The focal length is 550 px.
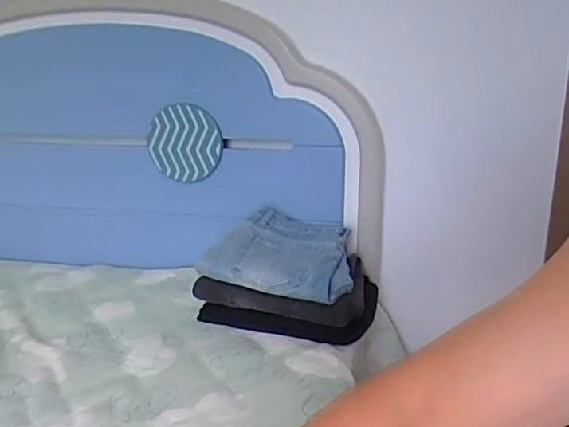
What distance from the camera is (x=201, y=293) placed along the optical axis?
41.49 inches

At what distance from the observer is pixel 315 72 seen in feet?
3.951

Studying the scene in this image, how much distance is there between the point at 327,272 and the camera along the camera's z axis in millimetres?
1006

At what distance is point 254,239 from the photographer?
111.1cm

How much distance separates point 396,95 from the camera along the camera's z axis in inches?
51.26

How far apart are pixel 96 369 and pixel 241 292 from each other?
0.904 ft

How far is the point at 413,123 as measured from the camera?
4.522 ft

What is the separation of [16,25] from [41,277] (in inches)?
24.20

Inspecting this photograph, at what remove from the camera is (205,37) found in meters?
1.285

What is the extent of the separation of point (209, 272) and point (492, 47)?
96.6 centimetres

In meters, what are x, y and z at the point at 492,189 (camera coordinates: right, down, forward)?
(0.618, -0.072, 1.626)

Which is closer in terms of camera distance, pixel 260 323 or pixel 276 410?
pixel 276 410

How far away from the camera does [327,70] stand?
3.975ft

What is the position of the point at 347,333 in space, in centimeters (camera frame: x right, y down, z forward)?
(11.3, 21.3, 97.2)

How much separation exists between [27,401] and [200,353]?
273 millimetres

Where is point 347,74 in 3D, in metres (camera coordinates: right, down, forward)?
(0.143, -0.314, 1.232)

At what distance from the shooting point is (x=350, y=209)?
129.7 cm

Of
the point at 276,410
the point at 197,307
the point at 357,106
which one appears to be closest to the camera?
the point at 276,410

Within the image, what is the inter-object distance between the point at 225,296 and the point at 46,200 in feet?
2.145

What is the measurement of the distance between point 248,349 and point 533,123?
45.30 inches

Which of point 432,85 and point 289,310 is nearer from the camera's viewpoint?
point 289,310

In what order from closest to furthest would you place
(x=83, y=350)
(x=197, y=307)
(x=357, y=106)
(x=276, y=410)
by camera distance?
(x=276, y=410)
(x=83, y=350)
(x=197, y=307)
(x=357, y=106)
